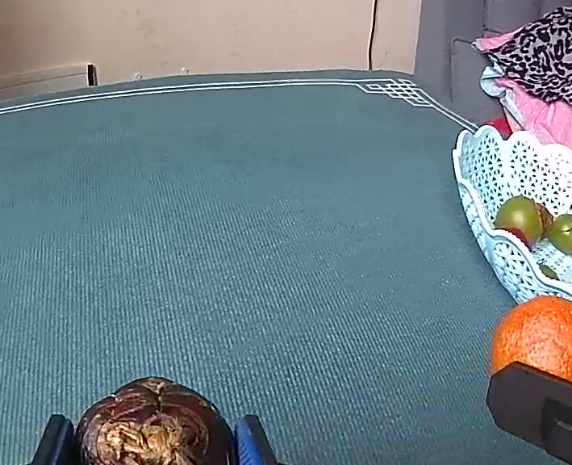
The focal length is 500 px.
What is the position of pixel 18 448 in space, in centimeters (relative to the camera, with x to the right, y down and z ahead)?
(-10.6, 8.7, 16.5)

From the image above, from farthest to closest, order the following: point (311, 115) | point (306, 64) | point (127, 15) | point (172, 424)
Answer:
point (306, 64) > point (127, 15) > point (311, 115) > point (172, 424)

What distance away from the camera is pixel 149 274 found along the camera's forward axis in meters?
0.26

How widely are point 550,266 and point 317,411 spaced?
0.21m

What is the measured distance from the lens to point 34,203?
0.971 feet

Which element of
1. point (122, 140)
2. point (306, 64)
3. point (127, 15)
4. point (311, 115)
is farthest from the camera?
point (306, 64)

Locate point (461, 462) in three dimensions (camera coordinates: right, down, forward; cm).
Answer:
(8.6, 9.7, 19.9)

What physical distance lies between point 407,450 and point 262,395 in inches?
2.77

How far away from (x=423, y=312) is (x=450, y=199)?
13.4 cm

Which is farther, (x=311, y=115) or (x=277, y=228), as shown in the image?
(x=311, y=115)

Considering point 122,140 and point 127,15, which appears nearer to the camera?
point 122,140

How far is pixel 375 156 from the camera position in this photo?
1.338 ft

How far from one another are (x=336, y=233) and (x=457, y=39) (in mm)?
1498

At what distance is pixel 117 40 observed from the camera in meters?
1.27

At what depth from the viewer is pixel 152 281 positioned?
0.26m

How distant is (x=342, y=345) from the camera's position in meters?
0.24

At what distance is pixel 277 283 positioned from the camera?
268 mm

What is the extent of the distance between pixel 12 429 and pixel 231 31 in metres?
1.40

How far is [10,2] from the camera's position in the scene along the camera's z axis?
1.07m

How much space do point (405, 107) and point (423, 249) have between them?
0.813 ft

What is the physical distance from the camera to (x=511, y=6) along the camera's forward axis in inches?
57.30

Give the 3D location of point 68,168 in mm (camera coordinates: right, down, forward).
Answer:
(-156, -50, 337)

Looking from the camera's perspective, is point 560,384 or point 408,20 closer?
point 560,384
